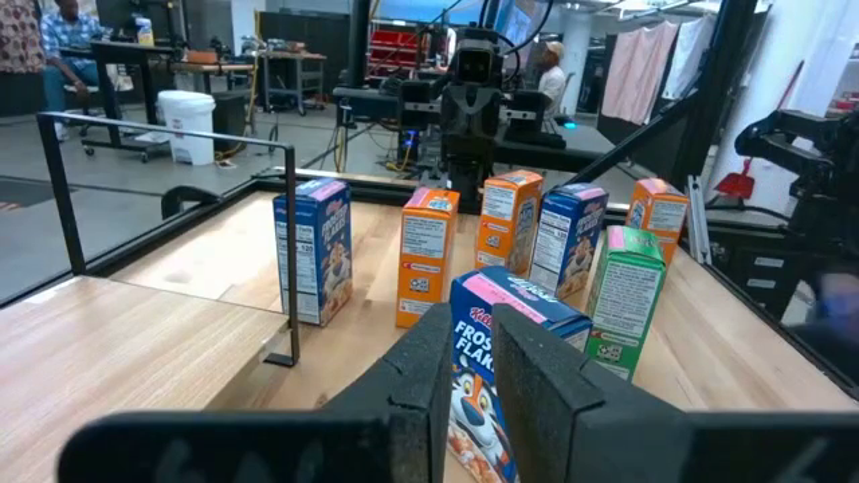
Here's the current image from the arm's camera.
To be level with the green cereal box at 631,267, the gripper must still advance 0.193 m.
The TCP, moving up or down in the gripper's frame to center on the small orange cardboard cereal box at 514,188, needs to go 0.049 m down.
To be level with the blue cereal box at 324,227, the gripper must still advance 0.266 m.
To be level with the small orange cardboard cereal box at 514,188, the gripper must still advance 0.378 m.
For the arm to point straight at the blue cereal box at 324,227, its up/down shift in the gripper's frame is 0.060 m down.
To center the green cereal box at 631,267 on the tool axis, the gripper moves 0.133 m right and 0.067 m down.
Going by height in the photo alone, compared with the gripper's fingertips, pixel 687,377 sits lower.
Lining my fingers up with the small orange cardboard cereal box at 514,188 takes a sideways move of 0.078 m right.
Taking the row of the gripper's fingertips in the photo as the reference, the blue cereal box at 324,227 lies above it.
